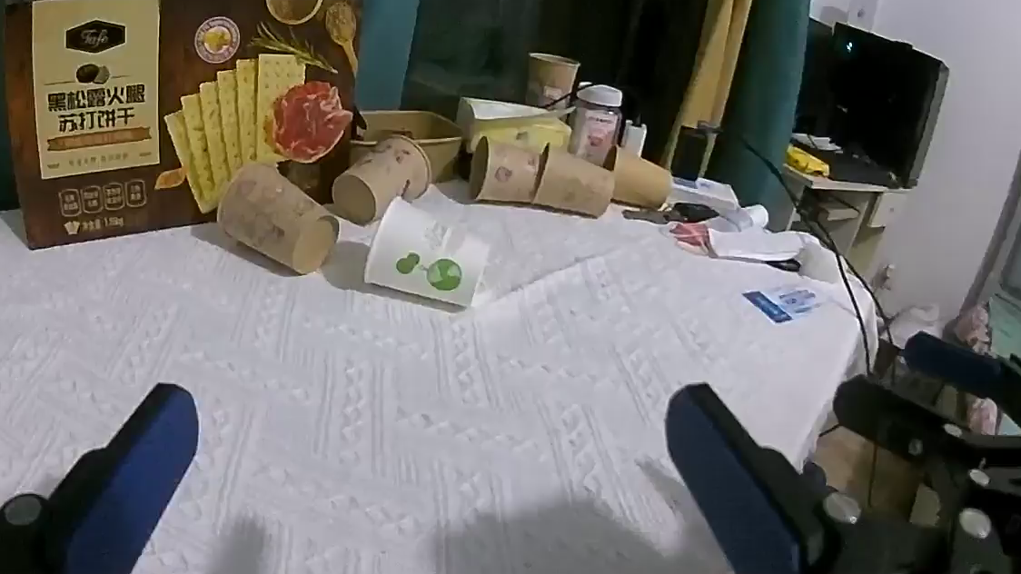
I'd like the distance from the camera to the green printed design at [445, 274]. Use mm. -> Approximately 409 mm.
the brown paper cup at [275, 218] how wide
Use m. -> My estimate is 0.063 m.
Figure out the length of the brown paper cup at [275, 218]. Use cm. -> It's about 10.1 cm long.
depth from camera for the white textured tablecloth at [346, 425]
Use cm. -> Roughly 30.8 cm.
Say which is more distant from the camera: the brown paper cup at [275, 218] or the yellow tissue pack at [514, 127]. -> the yellow tissue pack
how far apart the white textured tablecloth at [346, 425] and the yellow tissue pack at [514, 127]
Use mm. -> approx 443 mm
